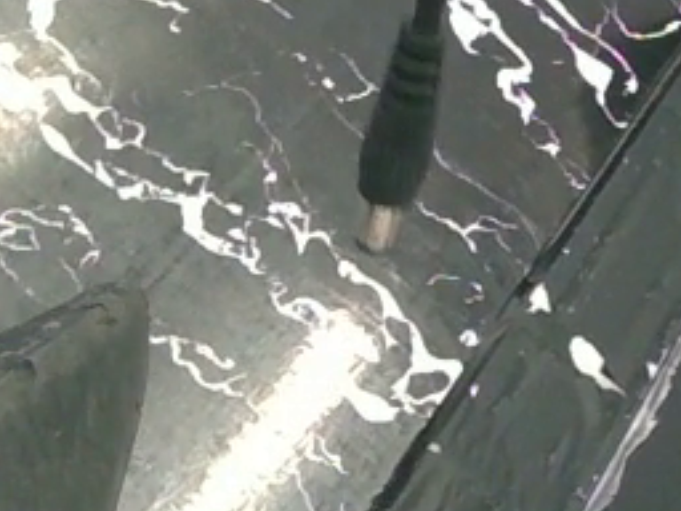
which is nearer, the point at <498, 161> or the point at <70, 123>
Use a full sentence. Comparing the point at <498, 161> and the point at <70, 123>, the smaller distance from the camera belongs to the point at <70, 123>.
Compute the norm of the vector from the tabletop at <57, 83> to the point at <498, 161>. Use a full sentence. The straight-line distance between the tabletop at <57, 83> and the point at <498, 161> is 0.166 meters.
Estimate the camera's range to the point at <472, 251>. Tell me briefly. The point at <472, 251> is at a depth of 0.430 meters.
